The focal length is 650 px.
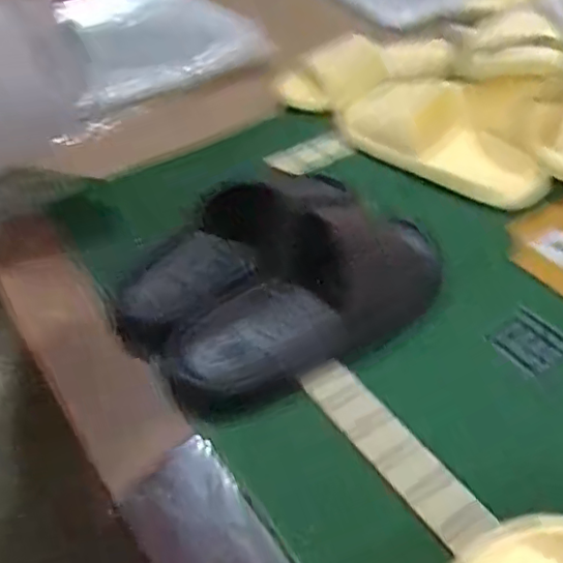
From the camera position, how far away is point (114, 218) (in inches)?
32.24

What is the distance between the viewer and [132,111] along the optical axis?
91.6cm

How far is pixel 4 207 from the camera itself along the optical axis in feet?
2.769

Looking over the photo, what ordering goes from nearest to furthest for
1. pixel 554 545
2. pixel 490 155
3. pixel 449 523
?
pixel 554 545
pixel 449 523
pixel 490 155

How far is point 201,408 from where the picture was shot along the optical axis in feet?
1.690

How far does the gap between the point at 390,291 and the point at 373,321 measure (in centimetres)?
3.2

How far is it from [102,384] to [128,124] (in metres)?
0.474

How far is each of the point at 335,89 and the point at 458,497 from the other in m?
0.551

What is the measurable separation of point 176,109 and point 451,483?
64.1 centimetres

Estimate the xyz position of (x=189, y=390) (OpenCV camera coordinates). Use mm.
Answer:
(-73, 87, 520)

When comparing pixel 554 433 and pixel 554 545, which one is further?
pixel 554 433

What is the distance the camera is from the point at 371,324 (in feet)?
1.803

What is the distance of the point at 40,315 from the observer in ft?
1.981

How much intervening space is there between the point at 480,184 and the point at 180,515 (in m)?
0.485

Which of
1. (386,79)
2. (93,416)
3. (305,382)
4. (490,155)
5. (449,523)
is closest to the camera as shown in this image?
(449,523)

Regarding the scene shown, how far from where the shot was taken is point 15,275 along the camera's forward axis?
24.31 inches

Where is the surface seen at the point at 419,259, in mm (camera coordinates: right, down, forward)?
(122, -20, 577)

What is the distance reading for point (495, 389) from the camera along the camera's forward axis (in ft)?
1.765

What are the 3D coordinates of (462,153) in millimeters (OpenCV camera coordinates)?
(206, -146, 740)

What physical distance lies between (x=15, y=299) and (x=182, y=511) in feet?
0.902

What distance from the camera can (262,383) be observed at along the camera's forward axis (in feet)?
1.708

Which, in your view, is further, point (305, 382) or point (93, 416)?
point (93, 416)
